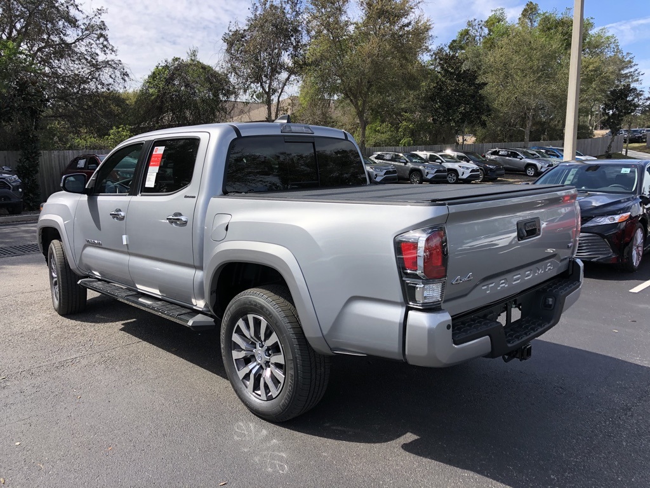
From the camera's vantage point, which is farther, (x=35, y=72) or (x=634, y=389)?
(x=35, y=72)

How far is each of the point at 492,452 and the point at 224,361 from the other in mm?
1867

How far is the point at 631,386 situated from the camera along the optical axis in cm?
397

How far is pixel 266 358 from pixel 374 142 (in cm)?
3708

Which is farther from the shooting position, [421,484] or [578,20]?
[578,20]

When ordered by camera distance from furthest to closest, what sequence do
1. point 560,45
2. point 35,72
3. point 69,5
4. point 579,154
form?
point 560,45 → point 579,154 → point 69,5 → point 35,72

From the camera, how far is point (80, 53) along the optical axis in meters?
24.4

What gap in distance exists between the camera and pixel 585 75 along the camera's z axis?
4153 centimetres

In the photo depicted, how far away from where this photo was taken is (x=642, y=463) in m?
2.96

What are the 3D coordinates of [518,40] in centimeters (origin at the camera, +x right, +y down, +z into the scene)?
(1359, -1421, 3634)

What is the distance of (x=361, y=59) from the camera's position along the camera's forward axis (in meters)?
28.4

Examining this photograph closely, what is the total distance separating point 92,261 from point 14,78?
16.1 metres

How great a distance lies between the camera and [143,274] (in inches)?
173

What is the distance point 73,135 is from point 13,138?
6.24 metres

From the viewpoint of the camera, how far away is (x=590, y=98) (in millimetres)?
41312

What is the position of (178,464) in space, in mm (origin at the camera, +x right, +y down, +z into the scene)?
(-850, 1272, 3000)

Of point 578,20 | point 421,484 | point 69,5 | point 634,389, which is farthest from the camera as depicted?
point 69,5

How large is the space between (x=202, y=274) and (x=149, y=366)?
46.2 inches

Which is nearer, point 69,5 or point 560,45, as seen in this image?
point 69,5

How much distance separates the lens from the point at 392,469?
115 inches

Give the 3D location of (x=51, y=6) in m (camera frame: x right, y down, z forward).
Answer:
(-12.01, -10.42, 22.80)

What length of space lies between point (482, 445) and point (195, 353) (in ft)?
8.74

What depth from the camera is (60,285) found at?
222 inches
